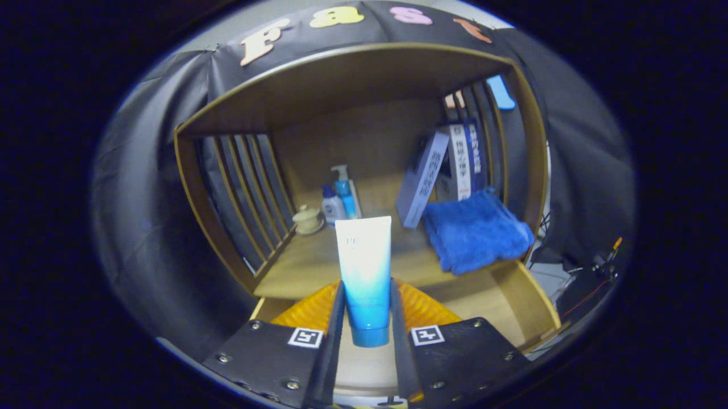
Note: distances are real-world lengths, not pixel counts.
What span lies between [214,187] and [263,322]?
72.8 centimetres

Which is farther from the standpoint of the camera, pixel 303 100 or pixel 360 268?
pixel 303 100

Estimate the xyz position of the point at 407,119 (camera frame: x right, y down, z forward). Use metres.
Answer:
(0.112, -0.308, 0.467)

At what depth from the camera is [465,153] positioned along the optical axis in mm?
338

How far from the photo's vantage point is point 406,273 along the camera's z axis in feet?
0.96

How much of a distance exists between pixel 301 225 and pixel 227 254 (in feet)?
0.83

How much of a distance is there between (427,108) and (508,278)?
1.782ft

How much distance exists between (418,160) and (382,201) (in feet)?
0.66

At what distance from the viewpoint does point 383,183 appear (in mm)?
550

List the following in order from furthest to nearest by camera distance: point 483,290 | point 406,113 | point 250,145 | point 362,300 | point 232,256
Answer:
point 406,113 > point 250,145 > point 483,290 > point 232,256 > point 362,300

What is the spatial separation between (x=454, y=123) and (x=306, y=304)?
0.42m

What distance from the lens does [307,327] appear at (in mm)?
72

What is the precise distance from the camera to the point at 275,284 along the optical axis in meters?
0.31

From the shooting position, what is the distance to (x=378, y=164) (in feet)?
1.73

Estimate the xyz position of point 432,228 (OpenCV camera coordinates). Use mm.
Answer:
(118, 35, 331)

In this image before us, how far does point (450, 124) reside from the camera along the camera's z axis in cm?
31.9

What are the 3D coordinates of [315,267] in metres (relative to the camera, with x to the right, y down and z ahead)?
(-0.109, 0.131, 0.356)

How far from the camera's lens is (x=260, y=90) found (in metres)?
0.18

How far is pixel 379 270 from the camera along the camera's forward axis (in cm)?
12.1

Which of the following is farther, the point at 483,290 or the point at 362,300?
the point at 483,290

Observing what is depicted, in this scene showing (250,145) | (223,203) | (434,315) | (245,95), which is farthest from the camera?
(223,203)

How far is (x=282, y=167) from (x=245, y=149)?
0.564ft

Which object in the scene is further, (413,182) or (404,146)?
(404,146)
